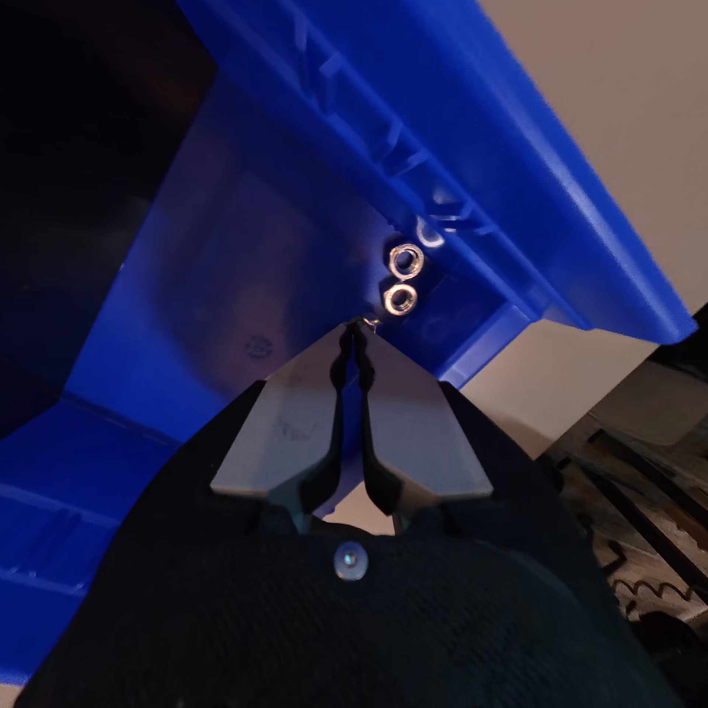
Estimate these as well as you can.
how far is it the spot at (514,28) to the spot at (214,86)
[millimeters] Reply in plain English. That's roughly 117 mm.
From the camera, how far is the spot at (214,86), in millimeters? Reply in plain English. The camera is 113 mm from the spot at (214,86).
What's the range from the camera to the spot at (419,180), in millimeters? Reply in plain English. That's 77 mm.
